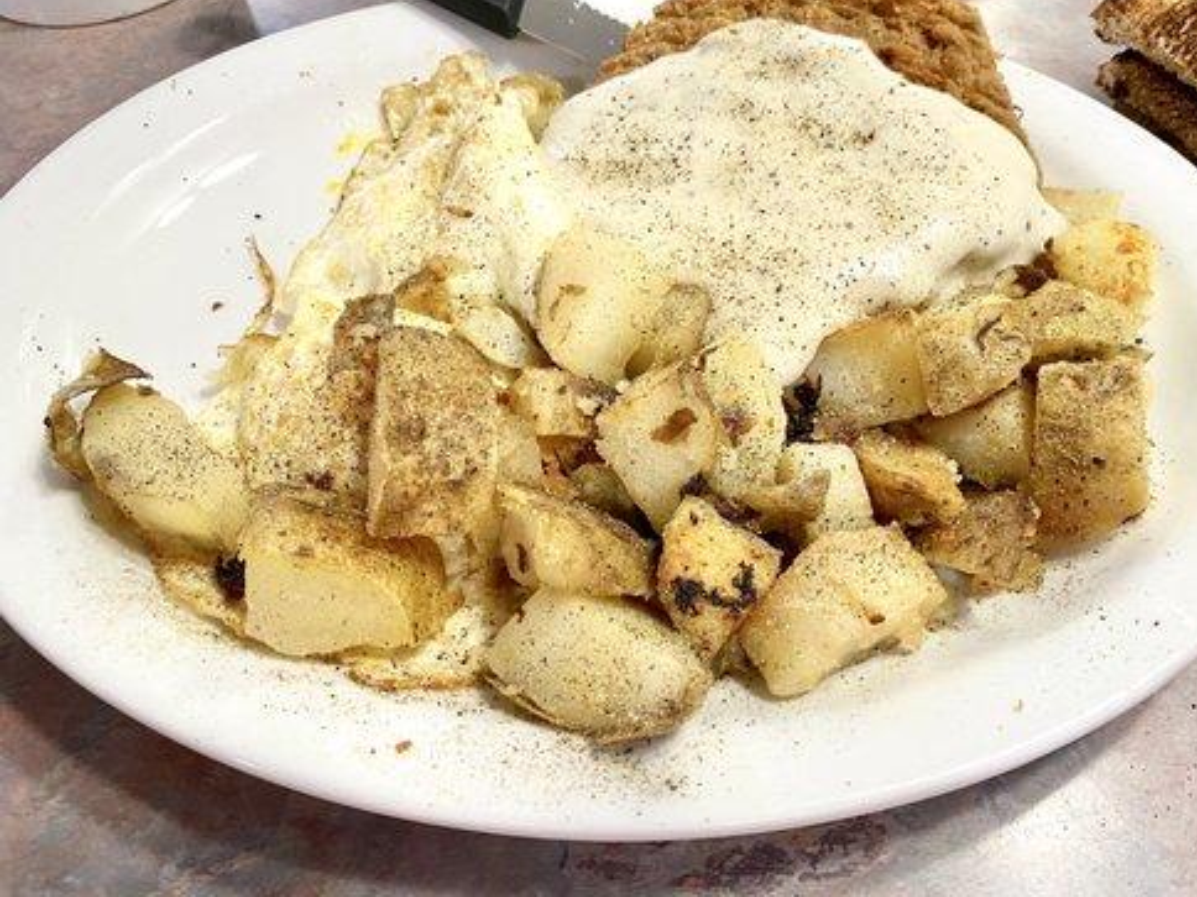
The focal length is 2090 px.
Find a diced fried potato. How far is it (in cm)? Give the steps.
Pixel: (597, 665)
Edge pixels: (493, 643), (706, 690)
Size in the image = √((706 - 493)² + (690 - 643)²) = 218 px
Actual size ≈ 4.3 cm
Depth = focal length × actual size / size in the image = 2090 × 4.3 / 218 = 41.2 cm
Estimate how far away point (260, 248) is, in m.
0.53
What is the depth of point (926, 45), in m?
0.55
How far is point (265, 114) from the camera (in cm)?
55.9
